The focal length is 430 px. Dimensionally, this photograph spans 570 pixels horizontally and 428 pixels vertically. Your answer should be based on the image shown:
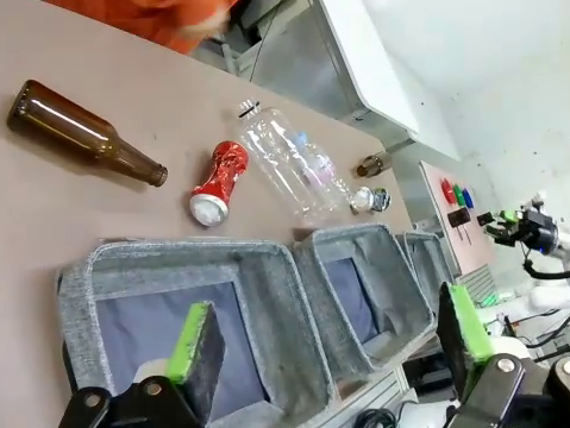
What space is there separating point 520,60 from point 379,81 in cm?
229.4

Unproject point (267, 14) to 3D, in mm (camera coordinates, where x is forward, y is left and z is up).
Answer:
(2620, 130, 1299)

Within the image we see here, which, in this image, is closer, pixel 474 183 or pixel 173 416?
pixel 173 416

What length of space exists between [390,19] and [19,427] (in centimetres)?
269.3

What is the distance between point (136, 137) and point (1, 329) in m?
0.294

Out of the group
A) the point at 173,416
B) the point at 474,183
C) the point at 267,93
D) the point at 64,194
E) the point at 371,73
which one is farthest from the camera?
the point at 474,183

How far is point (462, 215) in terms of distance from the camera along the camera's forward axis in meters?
2.285

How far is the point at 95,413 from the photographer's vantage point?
9.0 cm

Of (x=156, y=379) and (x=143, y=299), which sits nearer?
(x=156, y=379)

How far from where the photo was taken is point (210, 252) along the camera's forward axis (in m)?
0.478

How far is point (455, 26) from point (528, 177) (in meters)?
1.397

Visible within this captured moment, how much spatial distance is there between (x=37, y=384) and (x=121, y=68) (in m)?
0.410

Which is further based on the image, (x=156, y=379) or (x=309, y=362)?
(x=309, y=362)

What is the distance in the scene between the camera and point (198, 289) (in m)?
0.507

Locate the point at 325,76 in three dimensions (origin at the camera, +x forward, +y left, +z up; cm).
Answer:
(225.2, -21.5, 74.4)

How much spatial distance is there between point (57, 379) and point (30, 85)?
0.901ft

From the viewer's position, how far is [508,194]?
3.209 m

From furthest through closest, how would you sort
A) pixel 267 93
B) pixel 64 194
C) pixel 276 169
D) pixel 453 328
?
pixel 267 93 → pixel 276 169 → pixel 64 194 → pixel 453 328

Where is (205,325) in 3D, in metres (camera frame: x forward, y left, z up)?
(0.131, 0.025, -0.035)

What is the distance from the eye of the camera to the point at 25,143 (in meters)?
0.386

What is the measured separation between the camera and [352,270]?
82.5 cm

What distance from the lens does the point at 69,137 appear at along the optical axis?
0.391 metres

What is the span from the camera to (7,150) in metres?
0.367
